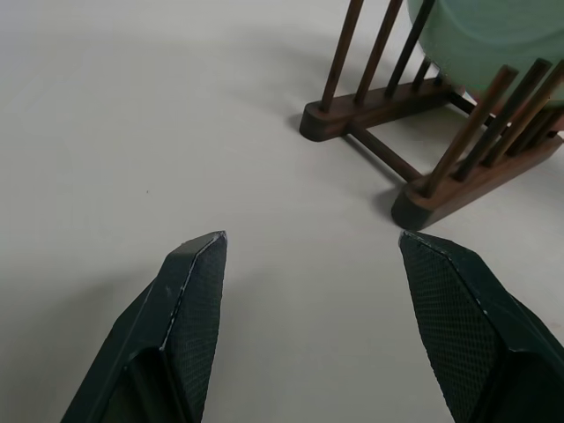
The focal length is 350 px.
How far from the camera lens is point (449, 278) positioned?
74 millimetres

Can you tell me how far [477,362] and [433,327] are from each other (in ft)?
0.06

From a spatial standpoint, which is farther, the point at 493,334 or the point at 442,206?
the point at 442,206

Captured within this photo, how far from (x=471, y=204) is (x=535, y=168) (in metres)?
0.11

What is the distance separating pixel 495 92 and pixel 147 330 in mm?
191

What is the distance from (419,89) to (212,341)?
11.86 inches

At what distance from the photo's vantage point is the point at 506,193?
264 mm

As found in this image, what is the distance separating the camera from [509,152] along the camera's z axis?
0.853 feet

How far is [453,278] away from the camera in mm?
73

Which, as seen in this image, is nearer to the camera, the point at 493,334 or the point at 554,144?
the point at 493,334

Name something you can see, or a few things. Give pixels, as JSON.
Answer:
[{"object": "rack", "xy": [413, 167]}]

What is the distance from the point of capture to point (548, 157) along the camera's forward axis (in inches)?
11.93

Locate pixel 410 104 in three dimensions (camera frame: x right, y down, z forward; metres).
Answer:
(0.111, -0.094, 0.299)

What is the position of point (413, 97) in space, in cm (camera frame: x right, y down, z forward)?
(11.3, -9.9, 29.6)

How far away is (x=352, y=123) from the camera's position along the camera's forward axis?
255 mm

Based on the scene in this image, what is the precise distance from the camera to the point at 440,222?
8.80 inches

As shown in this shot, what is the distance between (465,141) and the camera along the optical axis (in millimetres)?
185
